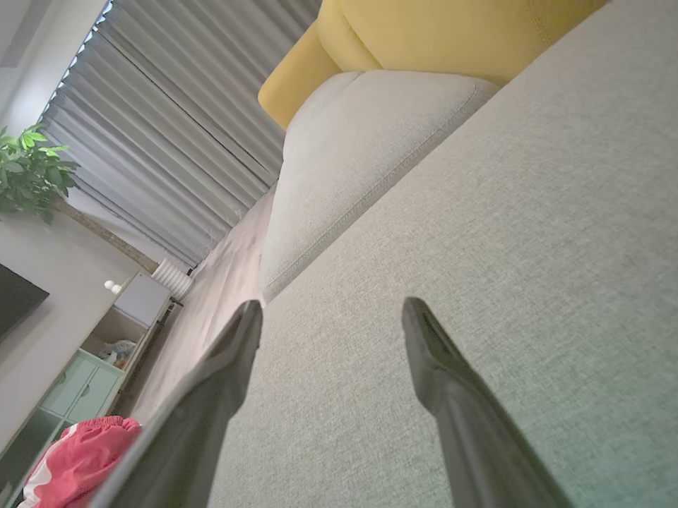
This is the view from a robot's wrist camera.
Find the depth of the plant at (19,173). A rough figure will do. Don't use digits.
two hundred sixty-two centimetres
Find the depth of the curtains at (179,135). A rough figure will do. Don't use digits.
three hundred forty-nine centimetres
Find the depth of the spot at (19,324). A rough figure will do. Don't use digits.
two hundred fourteen centimetres
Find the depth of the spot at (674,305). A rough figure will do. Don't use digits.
thirteen centimetres
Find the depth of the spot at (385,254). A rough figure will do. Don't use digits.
thirty centimetres
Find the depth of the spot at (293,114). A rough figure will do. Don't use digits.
two hundred seventy-six centimetres
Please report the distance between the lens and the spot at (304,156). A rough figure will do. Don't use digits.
one hundred seven centimetres
